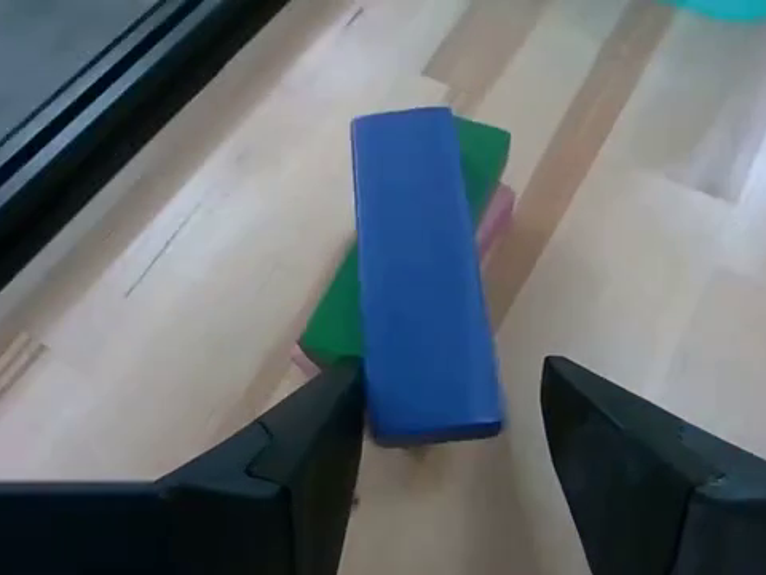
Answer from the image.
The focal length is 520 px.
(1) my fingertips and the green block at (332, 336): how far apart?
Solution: 0.028 m
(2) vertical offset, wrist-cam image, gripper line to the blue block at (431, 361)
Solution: 0.014 m up
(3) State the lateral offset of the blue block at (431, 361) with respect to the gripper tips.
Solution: 0.007 m left
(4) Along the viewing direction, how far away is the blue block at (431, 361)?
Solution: 0.089 m
